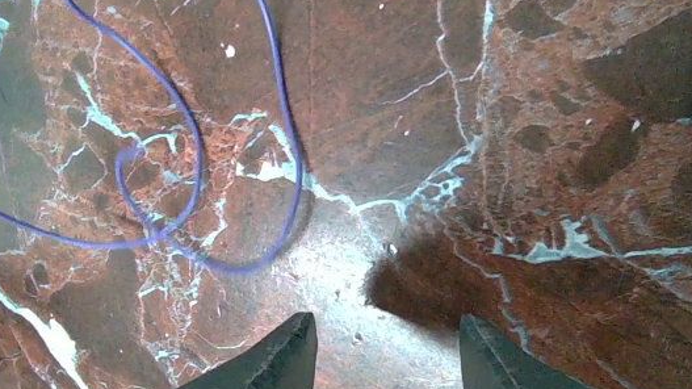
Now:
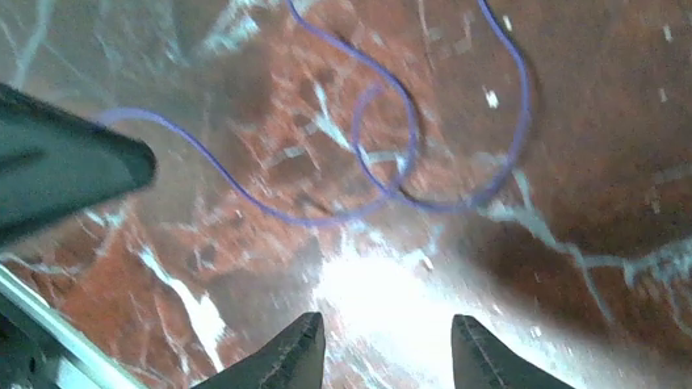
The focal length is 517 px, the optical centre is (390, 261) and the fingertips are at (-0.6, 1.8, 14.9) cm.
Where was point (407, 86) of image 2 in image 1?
[152, 56]
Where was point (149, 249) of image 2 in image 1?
out of view
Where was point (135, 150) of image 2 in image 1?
out of view
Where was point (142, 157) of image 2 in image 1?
out of view
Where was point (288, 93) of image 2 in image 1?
[56, 90]
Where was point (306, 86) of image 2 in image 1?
[68, 78]
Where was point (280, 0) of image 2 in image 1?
out of view
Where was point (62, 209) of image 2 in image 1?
out of view
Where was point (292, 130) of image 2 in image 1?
[70, 128]
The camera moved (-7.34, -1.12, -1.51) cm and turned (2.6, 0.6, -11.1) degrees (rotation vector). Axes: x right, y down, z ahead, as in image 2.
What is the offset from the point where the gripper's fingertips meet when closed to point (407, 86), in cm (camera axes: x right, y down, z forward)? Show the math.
Match in image 1: (152, 56)
Lens distortion: small
With the camera's turn undone = (152, 56) rotated by (-2.6, -0.6, 11.1) degrees = (191, 40)
Disparity in x = 191 − 407 = -216 px
Pixels from centre = 191 − 390 = -199 px
Depth = (focal length × move right − pixels from centre × move ahead) / disparity = (517 × (-7.34) − (-199) × (-1.51)) / (-216) = (-3794.78 − 300.49) / (-216) = -4095.27 / (-216) = 19.0 cm
Right of the camera = (x − centre x) × depth / focal length = (407 − 390) × 19.0 / 517 = 0.6 cm
Down from the camera = (y − centre y) × depth / focal length = (86 − 261) × 19.0 / 517 = -6.4 cm
Offset = (right, down, depth) − fingertips = (0.6, -6.4, 19.0) − (-0.6, 1.8, 14.9) = (1.2, -8.2, 4.1) cm
Would closing now pinch that exact spot? no
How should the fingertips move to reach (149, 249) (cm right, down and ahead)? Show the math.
Match in image 1: out of view, so can't triangulate
Estimated depth ≈ 26.3 cm
Right of the camera = (x − centre x) × depth / focal length = (149 − 390) × 26.3 / 517 = -12.3 cm
Down from the camera = (y − centre y) × depth / focal length = (249 − 261) × 26.3 / 517 = -0.6 cm
Offset = (right, down, depth) − fingertips = (-12.3, -0.6, 26.3) − (-0.6, 1.8, 14.9) = (-11.7, -2.4, 11.4) cm
Would closing now pinch that exact spot? no
